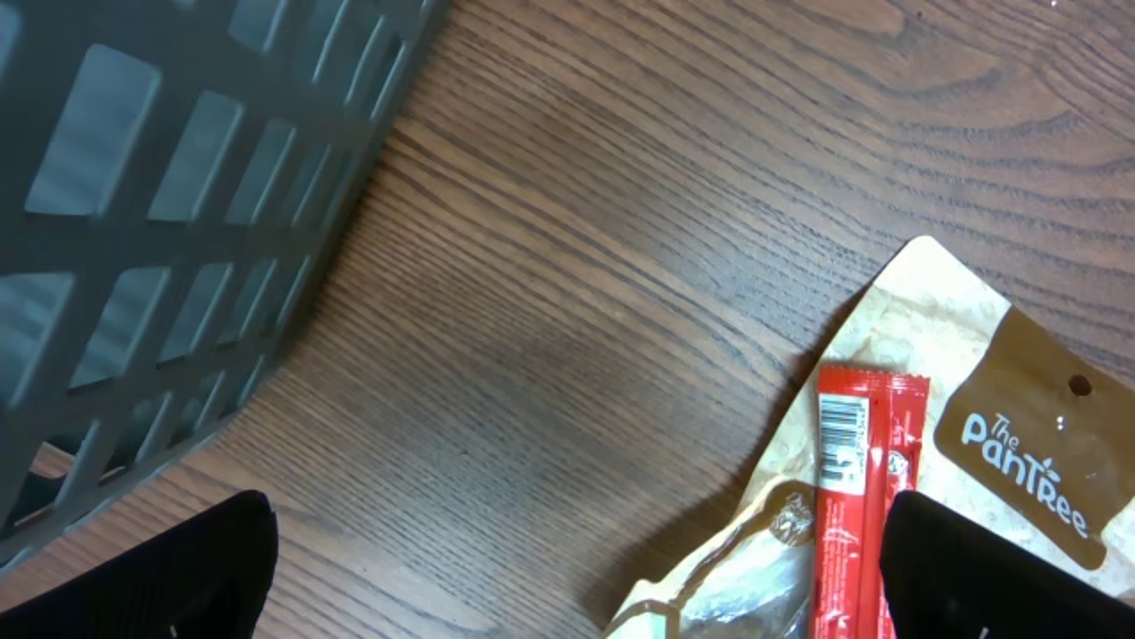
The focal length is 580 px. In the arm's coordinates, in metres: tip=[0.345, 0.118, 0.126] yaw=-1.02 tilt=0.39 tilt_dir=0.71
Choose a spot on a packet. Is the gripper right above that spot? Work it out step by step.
Packet: pixel (1025, 464)
Spot straight below the gripper: (590, 384)
Gap right in the picture: about 0.150 m
Gap up in the picture: about -0.021 m
Picture right, in the arm's axes = (cos(yaw), sin(yaw)) = (cos(-1.02), sin(-1.02)) = (0.523, -0.852)
Picture up, in the arm's axes = (-sin(yaw), cos(yaw)) = (0.852, 0.523)
Move = gap right * picture right + gap up * picture up = 0.150 * (0.523, -0.852) + (-0.021) * (0.852, 0.523) = (0.061, -0.139) m
Goal = tip + move = (0.345, 0.118) + (0.061, -0.139) = (0.406, -0.021) m
Distance to move = sqrt(0.061^2 + (-0.139)^2) = 0.152 m
Lined up (within 0.02 m)? 0.152 >= 0.02, so no
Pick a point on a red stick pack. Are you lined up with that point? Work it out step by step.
Red stick pack: pixel (873, 402)
Spot straight below the gripper: (590, 384)
Gap right in the picture: about 0.096 m
Gap up in the picture: about 0.001 m
Picture right, in the arm's axes = (cos(yaw), sin(yaw)) = (cos(-1.02), sin(-1.02)) = (0.523, -0.852)
Picture up, in the arm's axes = (-sin(yaw), cos(yaw)) = (0.852, 0.523)
Move = gap right * picture right + gap up * picture up = 0.096 * (0.523, -0.852) + 0.001 * (0.852, 0.523) = (0.051, -0.081) m
Goal = tip + move = (0.345, 0.118) + (0.051, -0.081) = (0.396, 0.037) m
Distance to move = sqrt(0.051^2 + (-0.081)^2) = 0.096 m
Lined up (within 0.02 m)? 0.096 >= 0.02, so no
